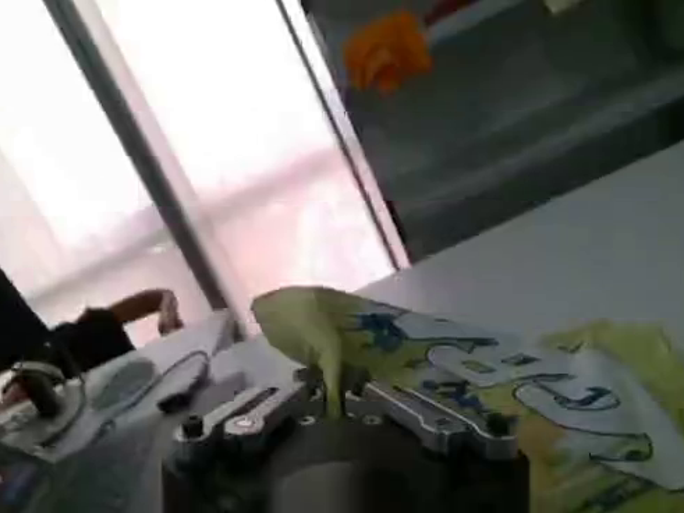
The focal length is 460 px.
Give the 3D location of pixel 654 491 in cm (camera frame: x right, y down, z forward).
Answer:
(14.4, 10.9, 22.5)

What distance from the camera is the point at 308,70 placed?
57.70 inches

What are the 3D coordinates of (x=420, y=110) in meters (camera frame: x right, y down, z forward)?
(0.236, -0.447, 1.444)

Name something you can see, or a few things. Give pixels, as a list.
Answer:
- T-shirt (440, 368)

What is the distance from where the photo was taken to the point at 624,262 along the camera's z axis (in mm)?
416

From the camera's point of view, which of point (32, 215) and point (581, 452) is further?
point (32, 215)

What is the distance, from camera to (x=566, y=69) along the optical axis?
4.754 ft

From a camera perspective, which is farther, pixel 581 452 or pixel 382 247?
pixel 382 247

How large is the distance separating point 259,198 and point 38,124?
0.86 metres

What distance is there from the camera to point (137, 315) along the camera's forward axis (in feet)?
5.36

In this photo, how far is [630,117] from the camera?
44.47 inches

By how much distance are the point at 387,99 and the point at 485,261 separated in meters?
1.01

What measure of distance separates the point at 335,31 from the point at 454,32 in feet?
1.49

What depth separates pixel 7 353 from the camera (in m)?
0.74

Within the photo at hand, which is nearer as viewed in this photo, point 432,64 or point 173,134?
point 432,64

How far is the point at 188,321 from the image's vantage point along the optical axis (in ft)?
6.02

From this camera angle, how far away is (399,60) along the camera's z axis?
3.432 ft

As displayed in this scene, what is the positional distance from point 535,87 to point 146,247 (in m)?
1.47
